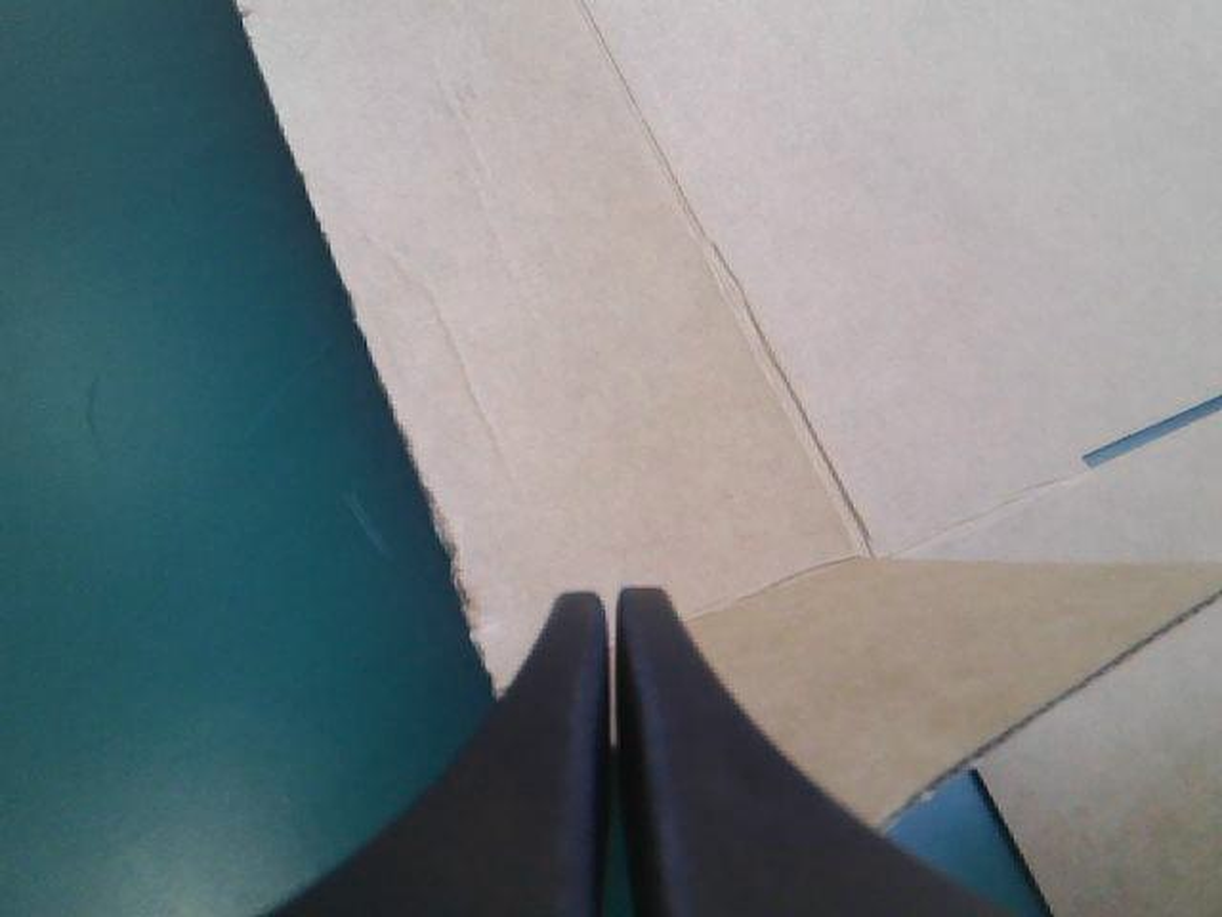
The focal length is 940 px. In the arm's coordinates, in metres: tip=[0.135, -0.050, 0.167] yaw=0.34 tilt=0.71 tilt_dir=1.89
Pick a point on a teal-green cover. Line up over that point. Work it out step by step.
Teal-green cover: pixel (174, 480)
Going straight down, the gripper lands at: (608, 698)
Gap right in the image: about -0.096 m
Gap up in the image: about 0.050 m
Image right, in the arm's axes = (cos(yaw), sin(yaw)) = (cos(0.34), sin(0.34)) = (0.943, 0.333)
Image up, in the arm's axes = (-sin(yaw), cos(yaw)) = (-0.333, 0.943)
Move = gap right * image right + gap up * image up = -0.096 * (0.943, 0.333) + 0.050 * (-0.333, 0.943) = (-0.107, 0.015) m
Target = tip + move = (0.135, -0.050) + (-0.107, 0.015) = (0.028, -0.035) m
Distance to move = sqrt((-0.107)^2 + 0.015^2) = 0.108 m
Lined up already (within 0.02 m)? 0.108 >= 0.02, so no
